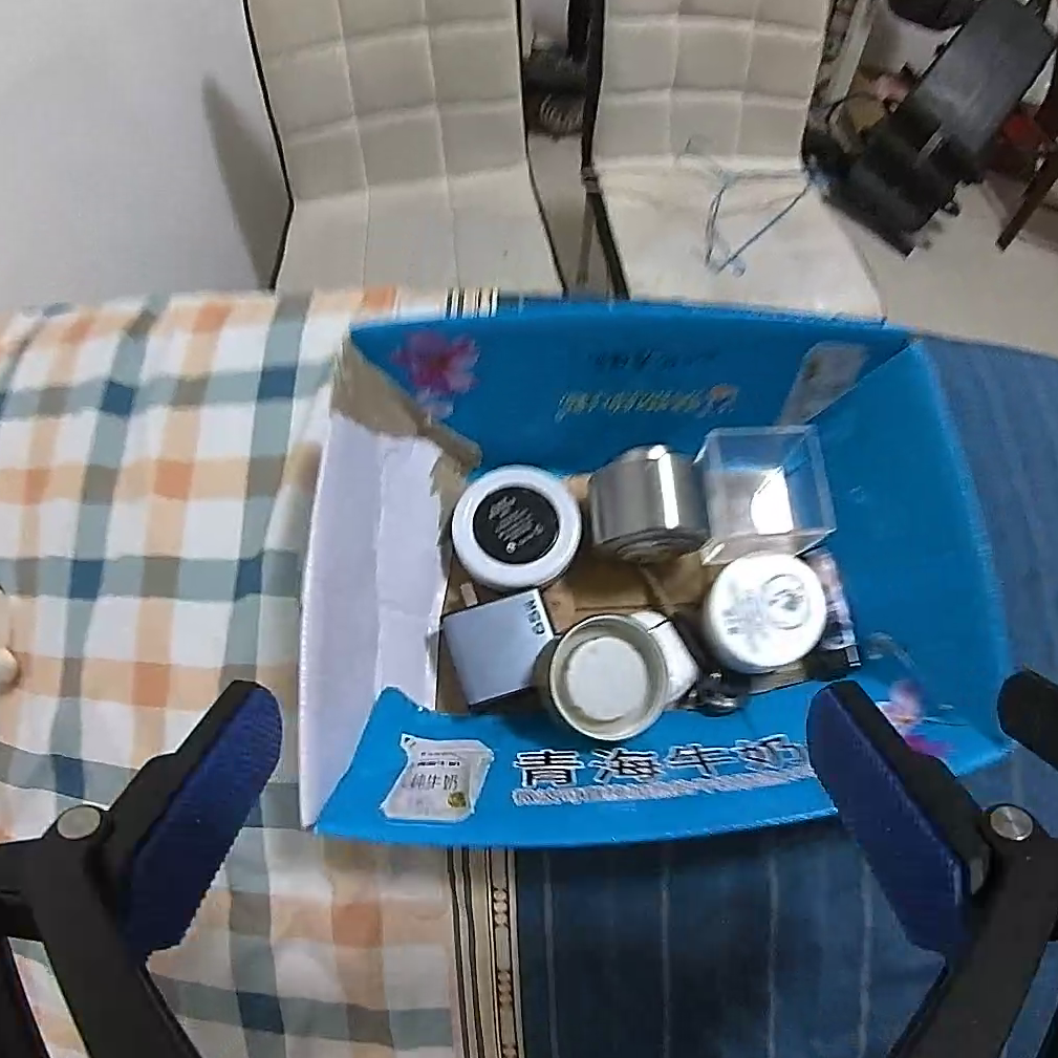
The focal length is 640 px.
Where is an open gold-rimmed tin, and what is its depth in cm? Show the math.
Pixel: (602, 671)
Edge pixels: (562, 722), (650, 634)
Span in the image = sqrt((650 - 562)^2 + (722 - 634)^2) = 124 px
Physical span ≈ 5.7 cm
Distance from the camera = focal length * physical span / span in the image = 640 * 5.7 / 124 = 29.4 cm
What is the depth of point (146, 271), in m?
0.694
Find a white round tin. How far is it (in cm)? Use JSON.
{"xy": [764, 613], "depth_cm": 30.6}
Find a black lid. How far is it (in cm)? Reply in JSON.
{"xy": [516, 524], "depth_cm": 33.5}
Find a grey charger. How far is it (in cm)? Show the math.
Pixel: (495, 650)
Edge pixels: (451, 664), (553, 630)
Span in the image = sqrt((553 - 451)^2 + (664 - 630)^2) = 108 px
Physical span ≈ 5.3 cm
Distance from the camera = focal length * physical span / span in the image = 640 * 5.3 / 108 = 31.4 cm
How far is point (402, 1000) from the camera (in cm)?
25.5
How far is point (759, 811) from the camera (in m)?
0.217
